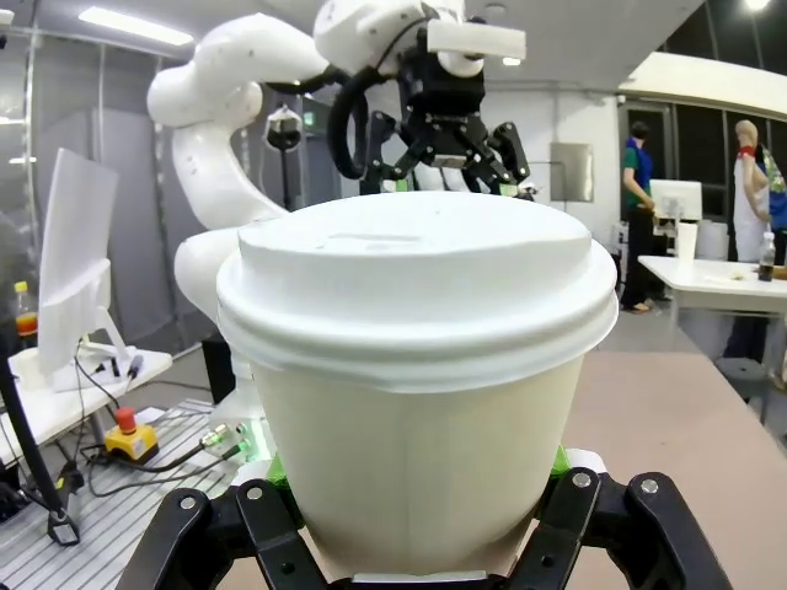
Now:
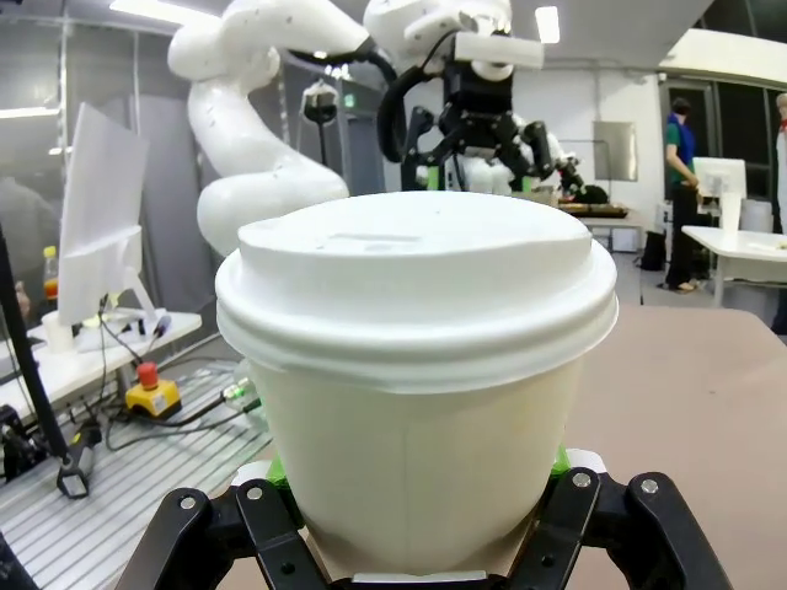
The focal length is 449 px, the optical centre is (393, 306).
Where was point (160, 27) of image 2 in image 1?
[126, 41]
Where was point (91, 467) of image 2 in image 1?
[78, 513]
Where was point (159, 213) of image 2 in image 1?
[119, 230]
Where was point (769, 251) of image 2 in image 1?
[724, 283]
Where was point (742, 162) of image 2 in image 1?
[698, 185]
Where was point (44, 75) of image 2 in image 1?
[10, 86]
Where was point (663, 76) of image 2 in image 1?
[622, 98]
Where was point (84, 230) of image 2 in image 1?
[59, 271]
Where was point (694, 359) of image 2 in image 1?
[649, 411]
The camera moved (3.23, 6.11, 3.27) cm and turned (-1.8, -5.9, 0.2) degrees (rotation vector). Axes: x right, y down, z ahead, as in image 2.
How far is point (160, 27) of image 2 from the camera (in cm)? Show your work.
In image 1: (126, 41)
Lens distortion: too large to triangulate
Depth ~ 261.3 cm
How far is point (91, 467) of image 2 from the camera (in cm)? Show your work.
In image 1: (78, 513)
Lens distortion: too large to triangulate
Depth ~ 56.9 cm
